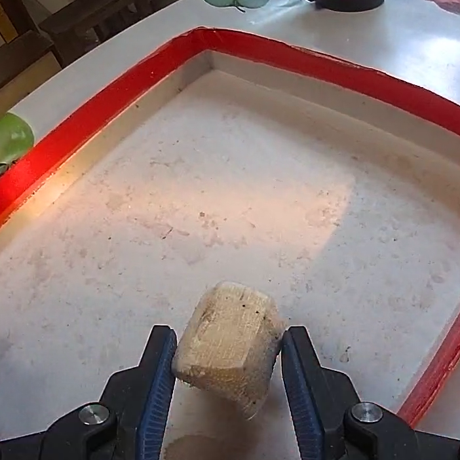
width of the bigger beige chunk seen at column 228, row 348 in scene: 2.8 cm
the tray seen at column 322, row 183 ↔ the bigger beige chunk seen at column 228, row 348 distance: 9.6 cm
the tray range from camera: 17.4 cm
